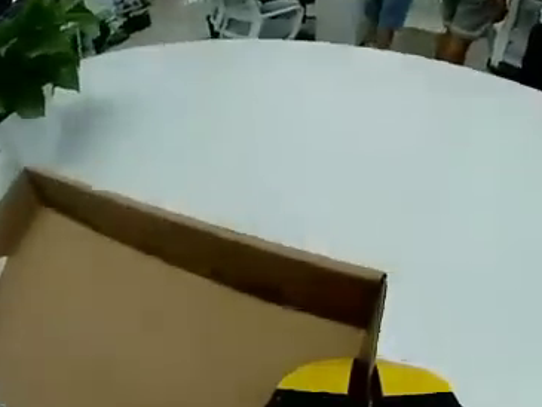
In the actual world, the point at (517, 199) is how far from the point at (294, 386)? I need it in millimeters.
Just about 342 mm.

how far away is the point at (183, 296) from the point at (492, 333)
I need it in millimeters.
They're about 248 mm apart.

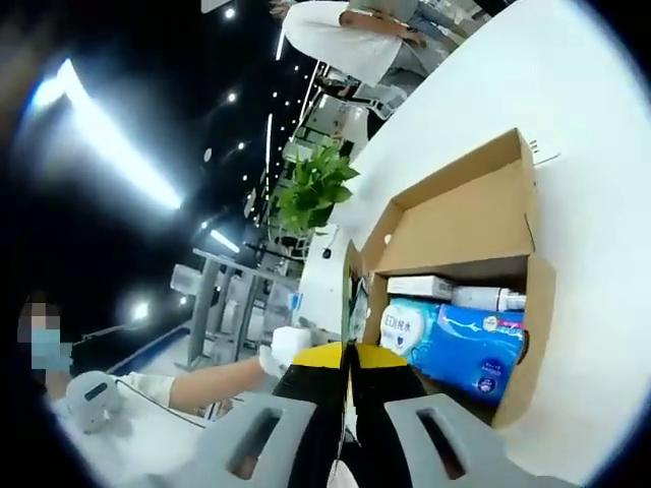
In the actual world, the point at (430, 327) is how far from the point at (224, 107)? I need it in millimeters.
Just about 3816 mm.

how far away is the point at (321, 149) from the point at (246, 107)
I need it in millimeters.
They're about 3749 mm apart.

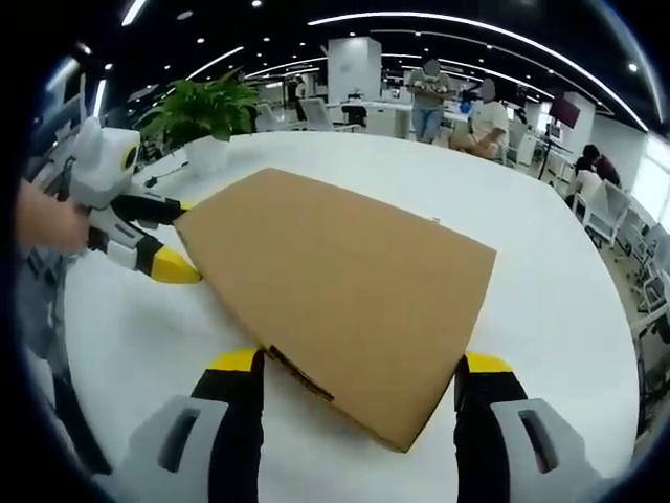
In the actual world, the point at (343, 140) is how far from the point at (177, 300)? I need it in millimeters.
Just about 748 mm.

how far away is the point at (348, 87) from the point at (340, 435)
I need it in millimeters.
They're about 5765 mm apart.

